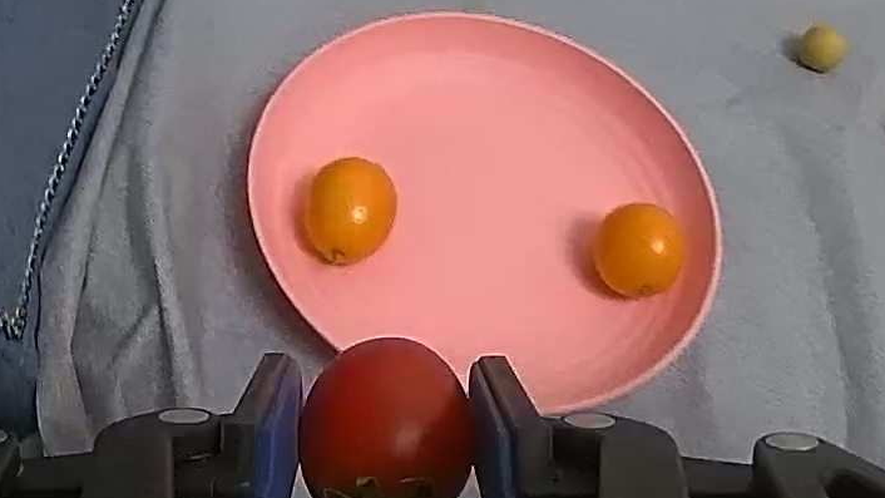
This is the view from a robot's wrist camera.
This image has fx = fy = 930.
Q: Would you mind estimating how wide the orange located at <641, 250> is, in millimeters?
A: 39
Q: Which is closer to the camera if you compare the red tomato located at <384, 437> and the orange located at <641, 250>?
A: red tomato
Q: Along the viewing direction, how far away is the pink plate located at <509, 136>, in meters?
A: 0.421
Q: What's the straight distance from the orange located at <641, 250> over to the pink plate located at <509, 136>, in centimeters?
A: 8.5
